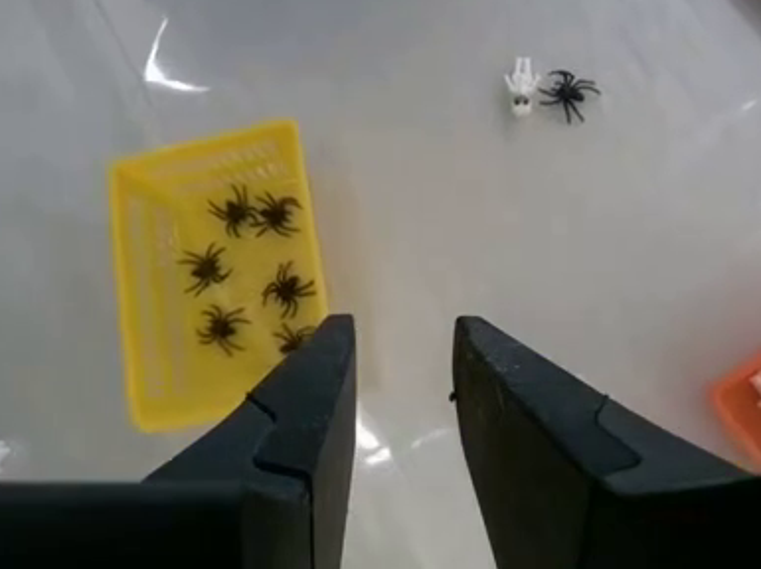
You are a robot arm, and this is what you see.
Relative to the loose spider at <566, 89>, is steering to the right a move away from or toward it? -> toward
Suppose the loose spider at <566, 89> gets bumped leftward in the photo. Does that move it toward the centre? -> yes
